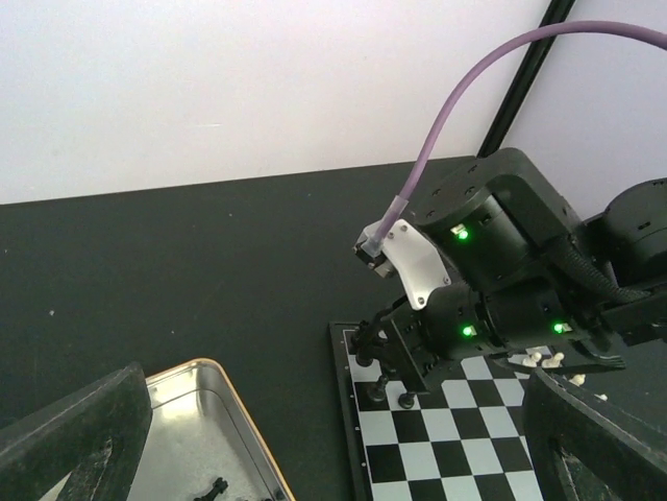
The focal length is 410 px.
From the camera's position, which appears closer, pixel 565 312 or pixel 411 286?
pixel 565 312

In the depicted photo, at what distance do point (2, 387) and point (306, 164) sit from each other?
54.8 cm

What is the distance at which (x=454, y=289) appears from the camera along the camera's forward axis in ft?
0.97

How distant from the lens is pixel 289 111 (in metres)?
0.66

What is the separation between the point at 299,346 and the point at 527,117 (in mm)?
731

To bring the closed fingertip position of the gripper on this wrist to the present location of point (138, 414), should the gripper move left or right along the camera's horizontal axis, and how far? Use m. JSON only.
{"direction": "left", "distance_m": 0.045}

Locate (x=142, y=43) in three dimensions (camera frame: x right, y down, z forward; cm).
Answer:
(-23.8, -25.9, 50.0)

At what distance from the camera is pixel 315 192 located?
2.197ft

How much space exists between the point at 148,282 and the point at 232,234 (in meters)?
0.13

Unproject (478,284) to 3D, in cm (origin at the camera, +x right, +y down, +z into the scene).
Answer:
(8.5, 1.8, 24.0)

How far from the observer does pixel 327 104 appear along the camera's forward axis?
68.9 cm

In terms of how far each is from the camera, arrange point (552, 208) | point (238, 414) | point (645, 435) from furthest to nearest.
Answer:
1. point (238, 414)
2. point (552, 208)
3. point (645, 435)

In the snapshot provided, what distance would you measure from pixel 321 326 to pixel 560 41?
738 mm

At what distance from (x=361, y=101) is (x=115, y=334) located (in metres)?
0.54

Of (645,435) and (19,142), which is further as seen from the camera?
(19,142)

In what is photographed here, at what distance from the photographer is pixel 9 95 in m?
0.47

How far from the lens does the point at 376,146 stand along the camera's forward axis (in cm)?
81.0

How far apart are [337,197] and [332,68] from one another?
0.669ft

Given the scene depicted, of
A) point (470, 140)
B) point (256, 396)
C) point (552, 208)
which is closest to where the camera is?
point (552, 208)

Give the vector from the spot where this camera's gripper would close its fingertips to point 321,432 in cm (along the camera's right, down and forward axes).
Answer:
(-1.3, 13.3, 28.3)

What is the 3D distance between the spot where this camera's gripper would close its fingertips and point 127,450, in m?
0.05

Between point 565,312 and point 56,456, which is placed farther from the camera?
point 565,312

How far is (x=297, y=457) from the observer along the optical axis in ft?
1.17

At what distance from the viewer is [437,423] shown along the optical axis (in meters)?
0.39

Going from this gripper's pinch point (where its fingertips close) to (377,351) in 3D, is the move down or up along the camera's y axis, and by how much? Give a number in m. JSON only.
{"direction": "down", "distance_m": 0.057}

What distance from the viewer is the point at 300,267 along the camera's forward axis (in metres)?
0.54

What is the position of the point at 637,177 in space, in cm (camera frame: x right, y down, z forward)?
(53.0, -13.2, 70.9)
